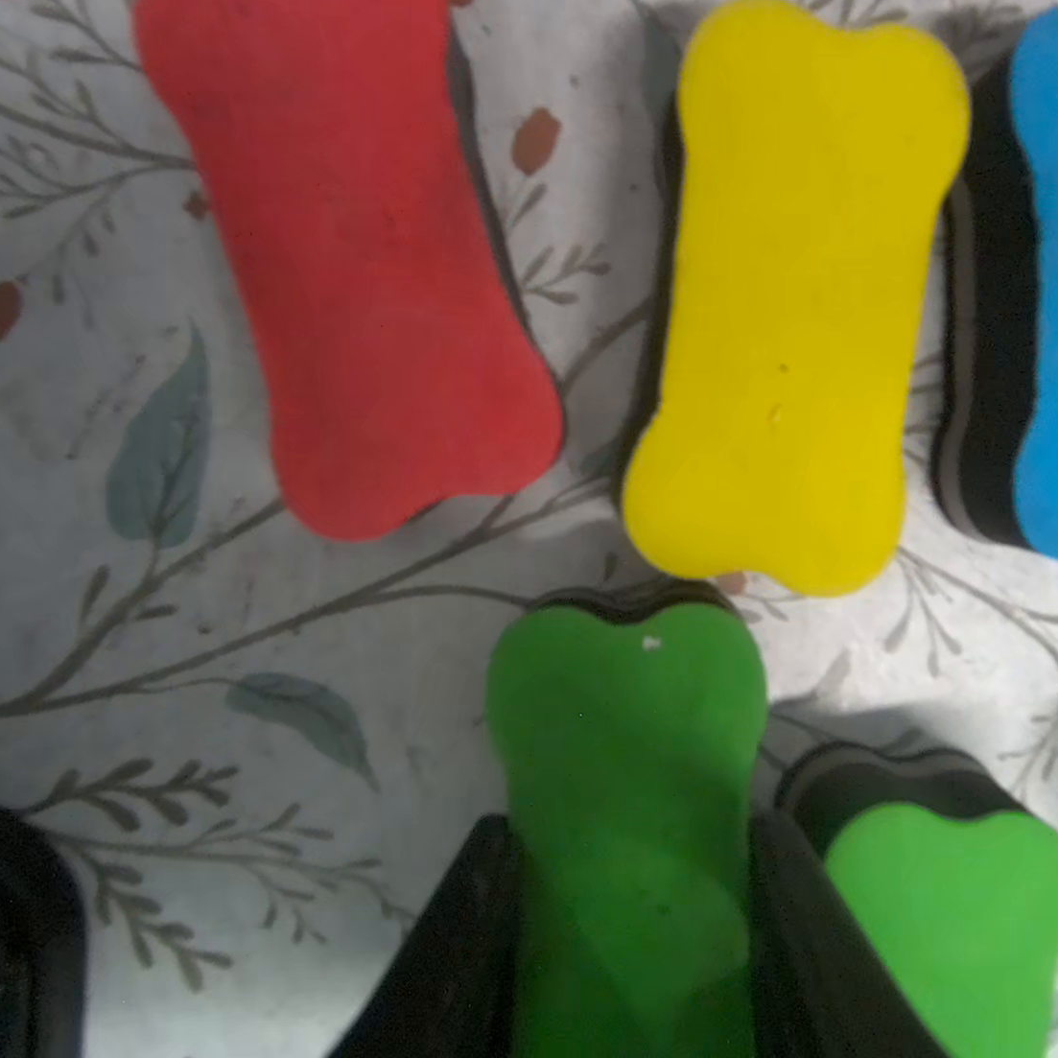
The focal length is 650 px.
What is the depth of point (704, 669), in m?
0.09
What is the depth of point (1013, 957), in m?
0.09
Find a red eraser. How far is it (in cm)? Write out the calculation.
Pixel: (296, 40)
Edges: (230, 259), (483, 187)
Span in the image = √((483 − 230)² + (259 − 187)²) = 263 px
Real span ≈ 3.2 cm
Depth = focal length × real span ÷ span in the image = 650 × 3.2 ÷ 263 = 7.9 cm
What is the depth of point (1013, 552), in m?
0.11
